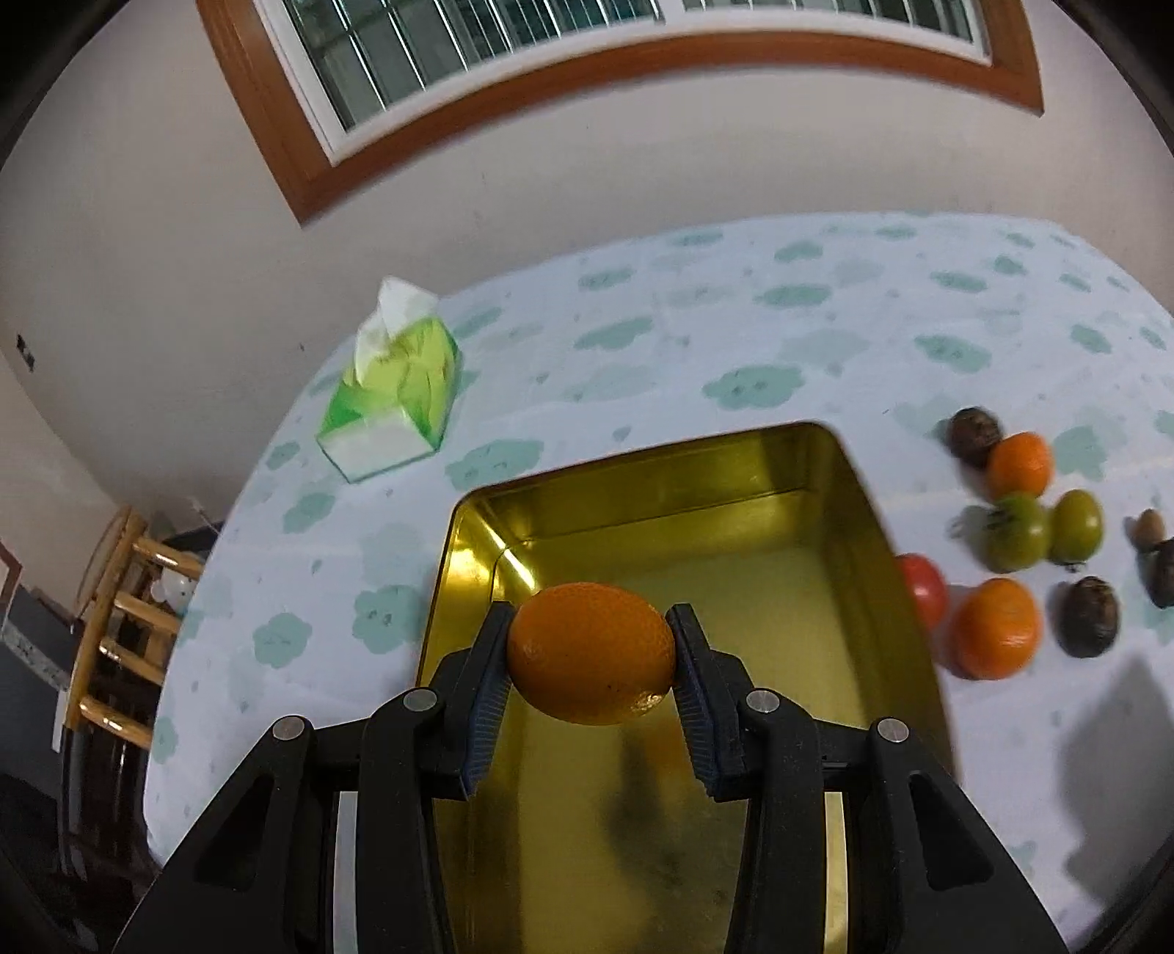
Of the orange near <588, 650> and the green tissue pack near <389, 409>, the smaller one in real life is the orange.
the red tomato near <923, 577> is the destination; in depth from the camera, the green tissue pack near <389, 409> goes closer
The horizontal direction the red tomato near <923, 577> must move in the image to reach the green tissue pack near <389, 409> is left.
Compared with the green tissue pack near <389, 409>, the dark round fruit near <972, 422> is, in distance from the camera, closer.
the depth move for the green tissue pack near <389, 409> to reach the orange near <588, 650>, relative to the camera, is closer
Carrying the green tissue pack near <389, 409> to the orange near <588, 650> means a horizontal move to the right in the frame.
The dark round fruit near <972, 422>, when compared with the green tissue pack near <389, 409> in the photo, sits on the right.
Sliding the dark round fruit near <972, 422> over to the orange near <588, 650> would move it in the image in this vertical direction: down.
